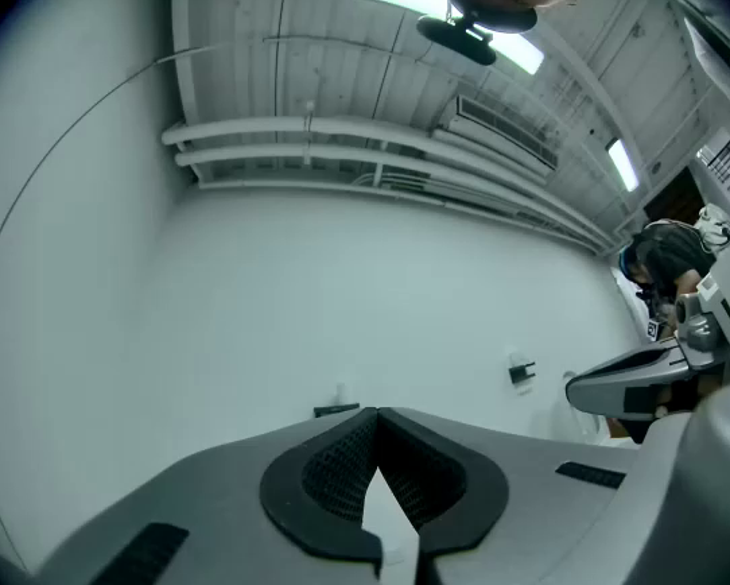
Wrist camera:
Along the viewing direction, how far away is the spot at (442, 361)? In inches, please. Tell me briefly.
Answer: It's 38.5 inches away.
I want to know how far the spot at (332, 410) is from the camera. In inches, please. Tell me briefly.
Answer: It's about 27.4 inches away.
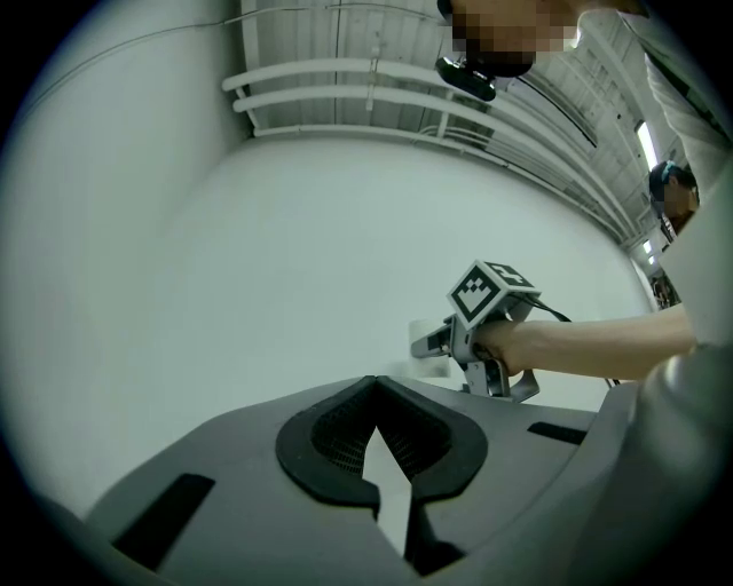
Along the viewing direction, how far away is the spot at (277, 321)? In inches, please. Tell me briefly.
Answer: It's 15.1 inches away.
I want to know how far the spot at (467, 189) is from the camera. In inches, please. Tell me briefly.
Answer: It's about 31.7 inches away.
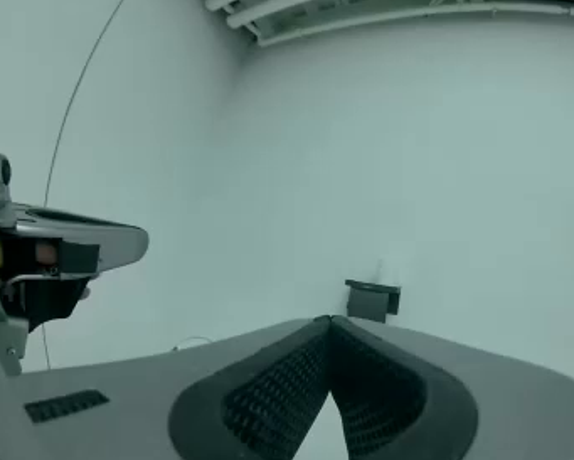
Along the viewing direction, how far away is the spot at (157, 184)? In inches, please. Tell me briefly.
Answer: It's 51.1 inches away.
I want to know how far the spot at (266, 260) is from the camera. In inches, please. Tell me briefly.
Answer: It's about 44.2 inches away.
